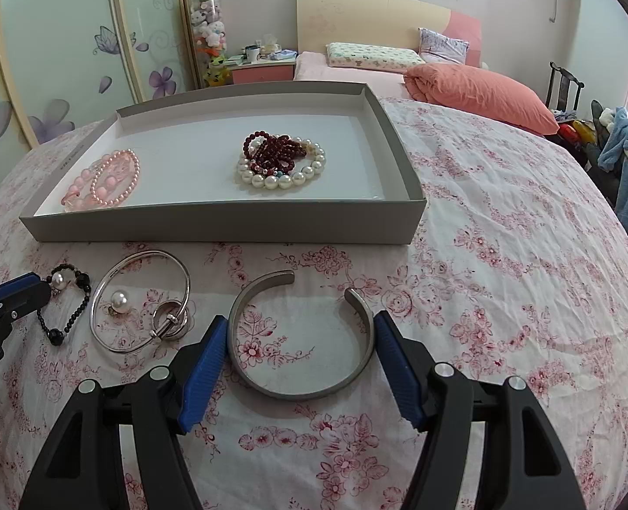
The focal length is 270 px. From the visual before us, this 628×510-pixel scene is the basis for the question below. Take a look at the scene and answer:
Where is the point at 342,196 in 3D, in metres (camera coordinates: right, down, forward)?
(0.019, -0.039, 0.178)

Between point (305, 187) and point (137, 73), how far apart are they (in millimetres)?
1654

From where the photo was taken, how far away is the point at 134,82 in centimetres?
104.5

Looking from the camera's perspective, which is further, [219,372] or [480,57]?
[480,57]

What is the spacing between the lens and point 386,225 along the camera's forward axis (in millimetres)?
139

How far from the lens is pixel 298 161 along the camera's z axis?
202 mm

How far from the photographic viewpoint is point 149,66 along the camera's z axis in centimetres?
113.5

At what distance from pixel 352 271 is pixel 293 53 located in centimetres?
201.3

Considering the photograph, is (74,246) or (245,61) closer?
(74,246)

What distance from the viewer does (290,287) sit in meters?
0.138

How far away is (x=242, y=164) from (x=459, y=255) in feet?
0.535

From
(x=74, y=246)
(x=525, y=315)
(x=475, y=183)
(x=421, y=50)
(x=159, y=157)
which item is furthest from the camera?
(x=421, y=50)

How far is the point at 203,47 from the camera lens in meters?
1.433

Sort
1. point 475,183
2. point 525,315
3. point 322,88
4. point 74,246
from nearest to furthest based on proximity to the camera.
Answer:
point 525,315, point 74,246, point 475,183, point 322,88

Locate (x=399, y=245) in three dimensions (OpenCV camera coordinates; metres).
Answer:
(0.051, -0.006, 0.155)

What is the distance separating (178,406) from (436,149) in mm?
270

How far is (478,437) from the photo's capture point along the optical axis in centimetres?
8.7

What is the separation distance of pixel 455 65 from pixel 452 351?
136.8 centimetres

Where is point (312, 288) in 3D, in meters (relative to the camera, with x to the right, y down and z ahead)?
(-0.001, 0.017, 0.138)

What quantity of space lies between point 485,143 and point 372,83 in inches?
47.87

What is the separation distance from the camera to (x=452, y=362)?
0.367ft

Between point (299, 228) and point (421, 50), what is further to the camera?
point (421, 50)

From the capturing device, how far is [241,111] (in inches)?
10.45
